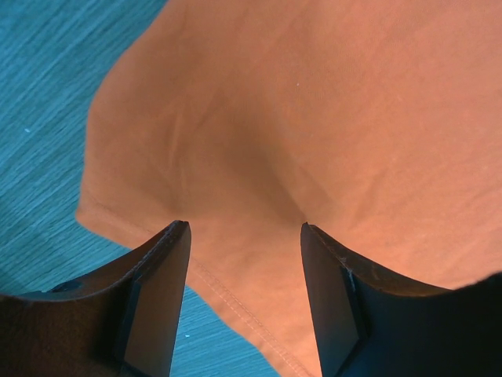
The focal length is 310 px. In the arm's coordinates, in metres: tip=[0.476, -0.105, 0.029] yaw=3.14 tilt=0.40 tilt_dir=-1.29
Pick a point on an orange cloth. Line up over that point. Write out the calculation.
Orange cloth: at (252, 119)
Where the gripper would land: (247, 214)
Offset right in the picture ≈ 0.002 m
Offset up in the picture ≈ 0.050 m
Picture right, in the arm's axes = (cos(yaw), sin(yaw)) = (cos(3.14), sin(3.14)) = (-1.000, 0.002)
Picture up, in the arm's axes = (-sin(yaw), cos(yaw)) = (-0.002, -1.000)
Move = offset right × picture right + offset up × picture up = 0.002 × (-1.000, 0.002) + 0.050 × (-0.002, -1.000) = (-0.002, -0.050) m
Goal = tip + move = (0.476, -0.105) + (-0.002, -0.050) = (0.474, -0.155) m
Length of the move = √((-0.002)² + (-0.050)²) = 0.050 m
Lined up to begin with (within 0.02 m)? 0.050 ≥ 0.02, so no
